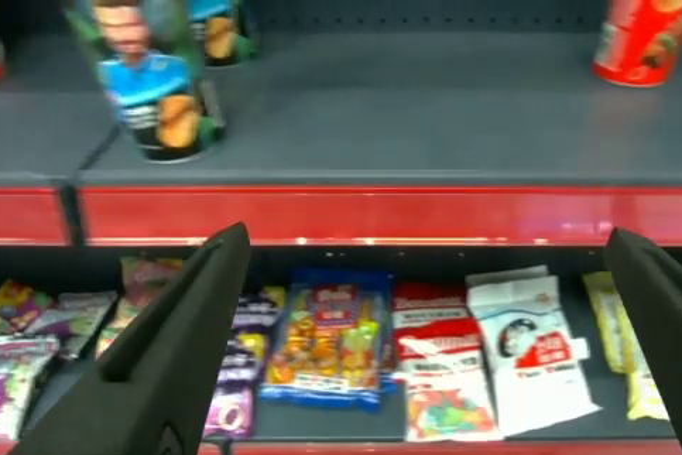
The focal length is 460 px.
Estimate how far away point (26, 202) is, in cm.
31.3
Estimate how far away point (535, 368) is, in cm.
64.1
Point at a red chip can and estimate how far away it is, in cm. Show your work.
Pixel: (645, 26)
Opposite edges: (603, 25), (680, 49)
Size in the image = sqrt((680 - 603)^2 + (49 - 25)^2) = 81 px
Physical size: about 6.8 cm
Distance = focal length * physical size / size in the image = 460 * 6.8 / 81 = 38.6 cm
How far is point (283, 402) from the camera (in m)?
0.633
